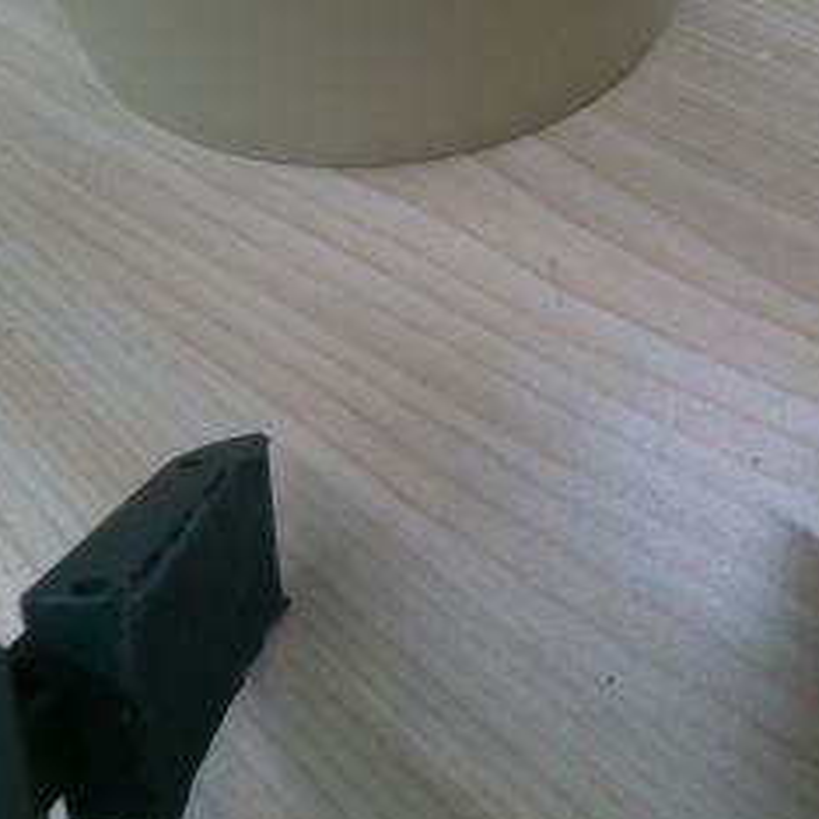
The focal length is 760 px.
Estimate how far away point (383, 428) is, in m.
0.12
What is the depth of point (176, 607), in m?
0.06
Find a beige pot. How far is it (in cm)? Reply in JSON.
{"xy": [365, 68], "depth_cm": 12.4}
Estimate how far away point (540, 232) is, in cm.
13.3
